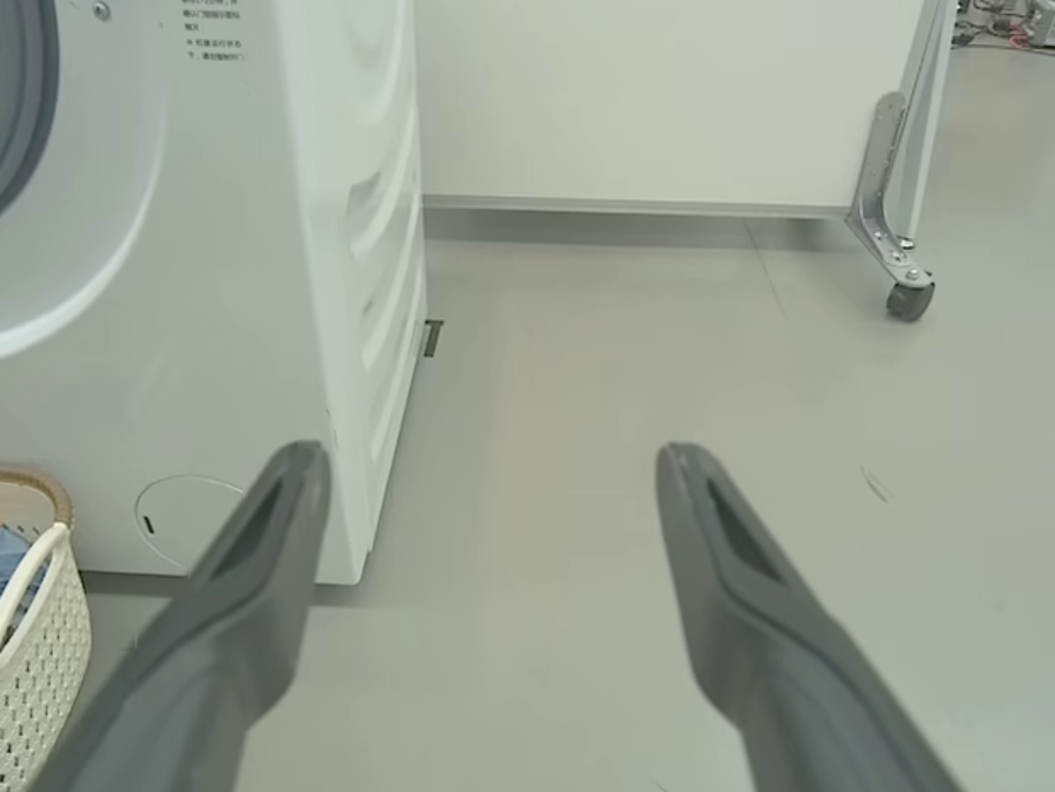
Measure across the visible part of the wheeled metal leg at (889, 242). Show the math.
Actual span ≈ 25.2 cm
Endpoints: (871, 126), (901, 319)
Span in pixels = √((901 − 871)² + (319 − 126)²) = 195 px
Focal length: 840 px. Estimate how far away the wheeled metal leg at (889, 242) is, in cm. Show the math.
Depth = focal length × actual span / span in pixels = 840 × 25.2 / 195 = 108.6 cm
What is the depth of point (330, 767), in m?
0.573
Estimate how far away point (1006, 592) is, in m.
0.680
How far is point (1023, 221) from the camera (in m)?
1.252
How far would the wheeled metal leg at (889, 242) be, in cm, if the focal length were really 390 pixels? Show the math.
Depth = focal length × actual span / span in pixels = 390 × 25.2 / 195 = 50.4 cm
